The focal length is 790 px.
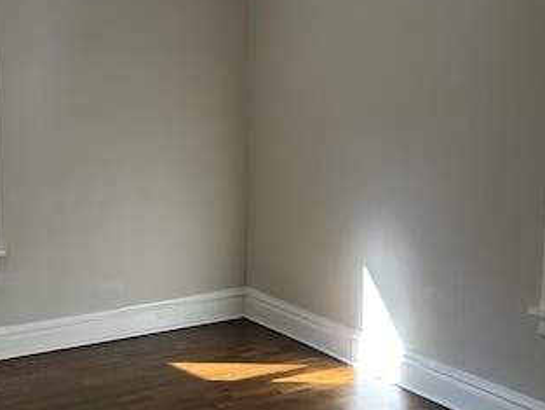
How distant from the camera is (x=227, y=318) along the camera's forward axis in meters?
4.89

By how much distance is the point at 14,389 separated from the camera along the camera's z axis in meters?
3.69

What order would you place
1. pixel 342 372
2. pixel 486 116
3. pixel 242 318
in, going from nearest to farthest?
1. pixel 486 116
2. pixel 342 372
3. pixel 242 318

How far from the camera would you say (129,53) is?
4254mm

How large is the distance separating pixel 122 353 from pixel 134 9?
1.86 meters

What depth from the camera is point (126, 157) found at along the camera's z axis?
171 inches

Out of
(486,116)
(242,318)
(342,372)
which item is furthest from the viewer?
(242,318)

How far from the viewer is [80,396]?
12.0ft

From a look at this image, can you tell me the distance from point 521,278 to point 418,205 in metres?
0.59

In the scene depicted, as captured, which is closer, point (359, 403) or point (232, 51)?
point (359, 403)

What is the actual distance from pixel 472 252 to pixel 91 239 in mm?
1968

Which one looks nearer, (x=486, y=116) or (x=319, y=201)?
(x=486, y=116)

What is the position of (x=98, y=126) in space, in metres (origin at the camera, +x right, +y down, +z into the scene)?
(-0.94, -0.42, 4.21)

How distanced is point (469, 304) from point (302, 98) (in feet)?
4.66

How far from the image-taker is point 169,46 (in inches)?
173

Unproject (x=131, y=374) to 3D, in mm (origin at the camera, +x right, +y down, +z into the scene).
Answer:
(-710, 850, 3975)

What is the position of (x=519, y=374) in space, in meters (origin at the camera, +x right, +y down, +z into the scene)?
(1.00, 0.69, 3.48)

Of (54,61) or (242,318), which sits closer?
(54,61)

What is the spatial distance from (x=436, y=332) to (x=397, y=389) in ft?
1.17

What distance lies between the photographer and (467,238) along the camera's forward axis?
3.61 m

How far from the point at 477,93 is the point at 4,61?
224cm

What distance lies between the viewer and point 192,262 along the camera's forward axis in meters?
4.71

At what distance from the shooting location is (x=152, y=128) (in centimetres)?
442
